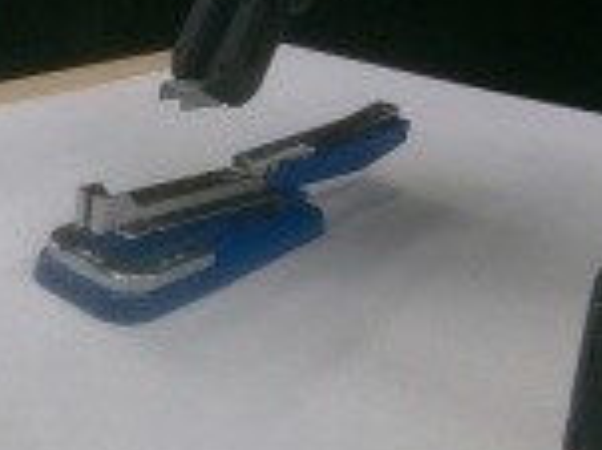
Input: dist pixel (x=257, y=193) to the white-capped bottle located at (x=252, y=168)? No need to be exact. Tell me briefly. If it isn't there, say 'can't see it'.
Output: can't see it
Input: camera to pixel (x=121, y=153) distance pls
No need to be exact. Tell me briefly.
Output: The depth is 18 inches.
Input: Where in the image do you see the stapler, and how far from the camera (in inches)? If it isn't there, say 'can't see it'.
Output: (x=217, y=213), 14 inches
